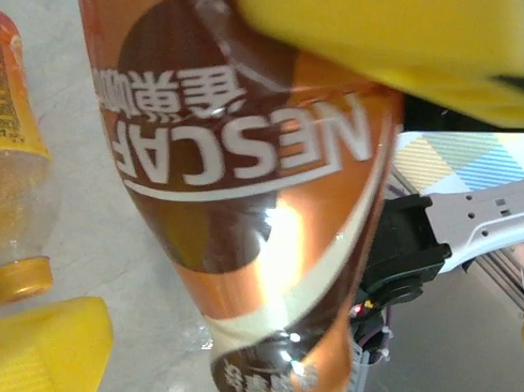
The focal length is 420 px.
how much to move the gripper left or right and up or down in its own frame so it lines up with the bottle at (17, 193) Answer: left: 18.2 cm and down: 5.8 cm
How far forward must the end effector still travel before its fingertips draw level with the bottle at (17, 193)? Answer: 15.3 cm
